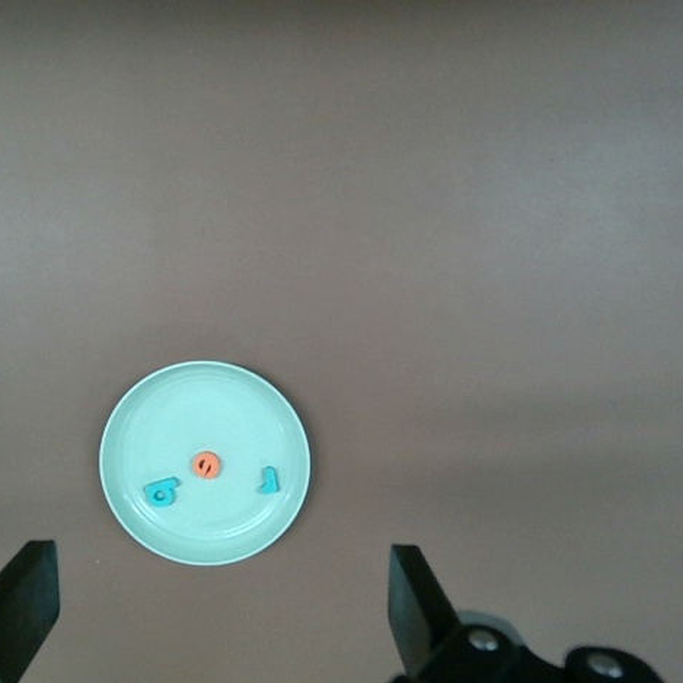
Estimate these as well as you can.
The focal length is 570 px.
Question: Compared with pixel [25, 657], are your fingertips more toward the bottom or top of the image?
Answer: top

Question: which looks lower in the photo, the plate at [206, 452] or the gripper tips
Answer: the gripper tips

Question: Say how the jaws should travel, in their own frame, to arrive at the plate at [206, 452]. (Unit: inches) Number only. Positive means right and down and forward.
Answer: (-1.7, 3.2, 14.8)

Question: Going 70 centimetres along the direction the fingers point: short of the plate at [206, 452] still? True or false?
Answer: false

